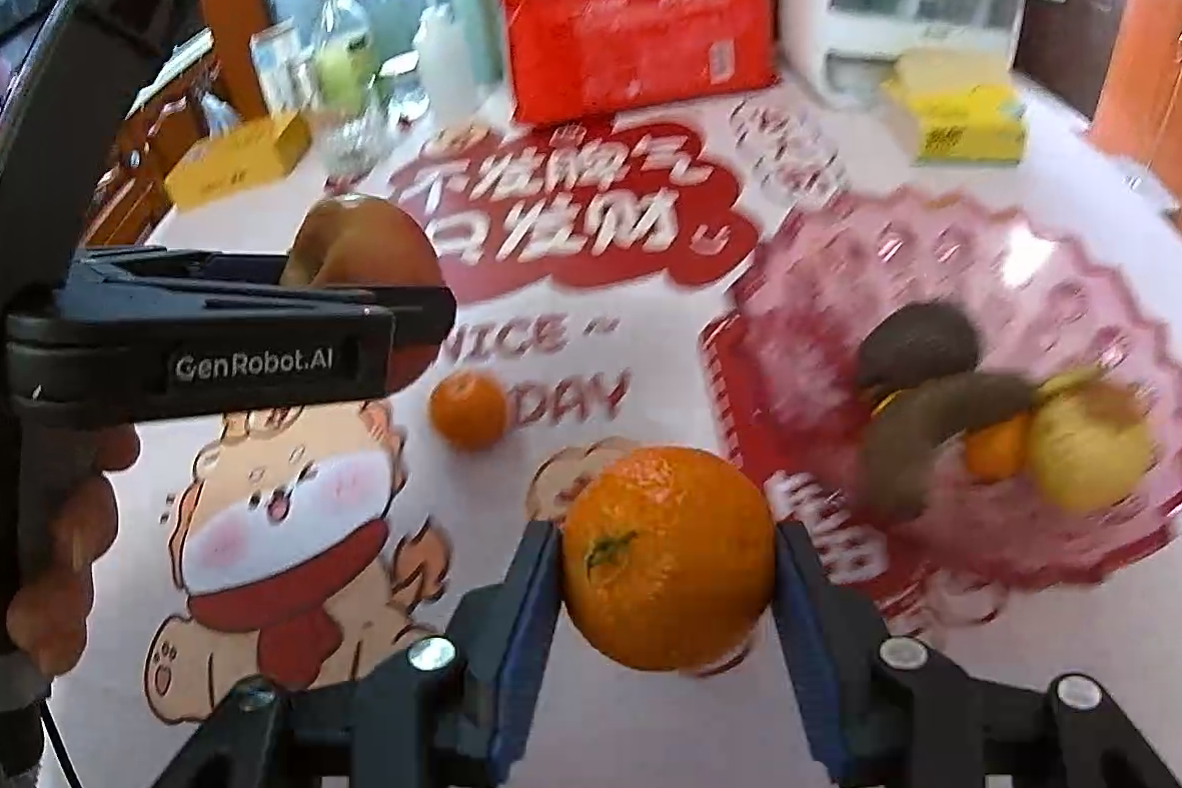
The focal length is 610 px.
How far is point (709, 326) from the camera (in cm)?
38.8
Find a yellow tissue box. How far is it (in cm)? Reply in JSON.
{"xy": [976, 123], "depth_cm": 48.8}
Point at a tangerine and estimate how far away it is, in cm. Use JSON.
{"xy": [671, 535], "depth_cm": 10.2}
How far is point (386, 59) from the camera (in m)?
0.617
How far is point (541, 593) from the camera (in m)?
0.096
